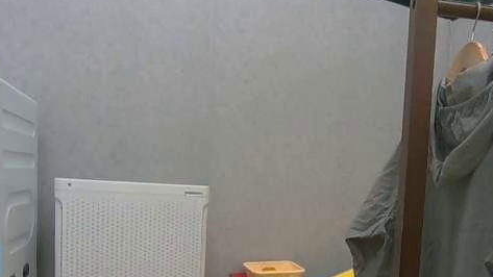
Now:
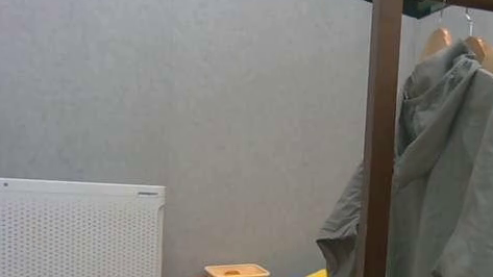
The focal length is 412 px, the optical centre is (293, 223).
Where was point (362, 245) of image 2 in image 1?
[397, 242]
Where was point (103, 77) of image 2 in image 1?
[152, 85]
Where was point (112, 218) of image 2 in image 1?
[161, 215]
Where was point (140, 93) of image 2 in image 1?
[185, 99]
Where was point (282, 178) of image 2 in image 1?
[318, 178]
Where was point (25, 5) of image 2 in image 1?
[85, 21]
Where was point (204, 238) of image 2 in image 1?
[243, 236]
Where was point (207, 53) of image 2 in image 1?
[248, 60]
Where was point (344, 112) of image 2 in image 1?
[378, 114]
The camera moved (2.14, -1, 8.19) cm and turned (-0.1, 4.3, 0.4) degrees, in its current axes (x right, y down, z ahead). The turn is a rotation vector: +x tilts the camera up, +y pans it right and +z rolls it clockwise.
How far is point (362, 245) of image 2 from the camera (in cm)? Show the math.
In image 1: (397, 242)
Lens distortion: small
Corrected for the turn = (397, 242) rotated by (0.1, -4.3, -0.4) degrees = (365, 240)
Disparity in y = 240 - 245 = -5 px, too small to triangulate
Estimated depth: about 58.4 cm
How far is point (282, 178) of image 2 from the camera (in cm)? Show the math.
In image 1: (318, 178)
Lens distortion: small
Corrected for the turn = (318, 178) rotated by (0.1, -4.3, -0.4) degrees = (287, 177)
Disparity in x = 287 - 282 = 5 px, too small to triangulate
Estimated depth: about 225.9 cm
